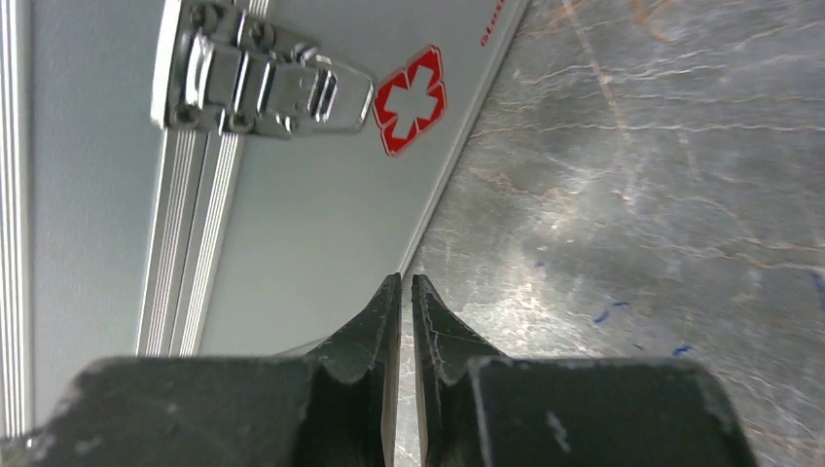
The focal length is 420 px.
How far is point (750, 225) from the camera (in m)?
0.132
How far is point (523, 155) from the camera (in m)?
0.178
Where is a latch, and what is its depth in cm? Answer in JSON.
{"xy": [247, 78], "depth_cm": 9.5}
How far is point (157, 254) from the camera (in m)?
0.117
